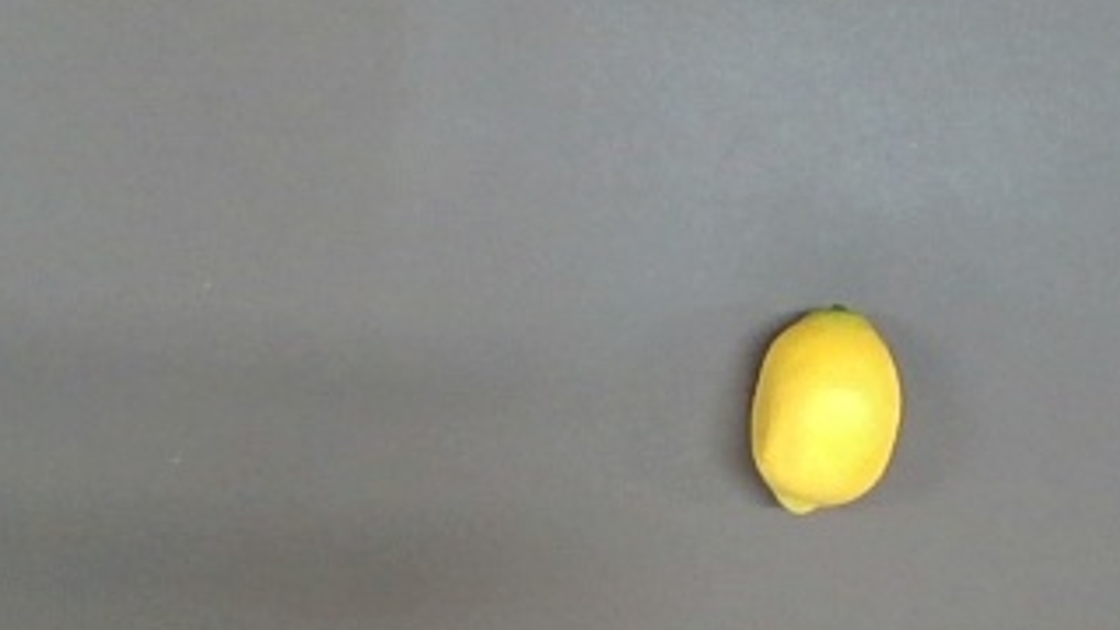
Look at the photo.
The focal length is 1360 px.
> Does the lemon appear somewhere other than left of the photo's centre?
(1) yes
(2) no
(1) yes
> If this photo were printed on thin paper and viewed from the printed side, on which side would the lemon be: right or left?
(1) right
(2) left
(1) right
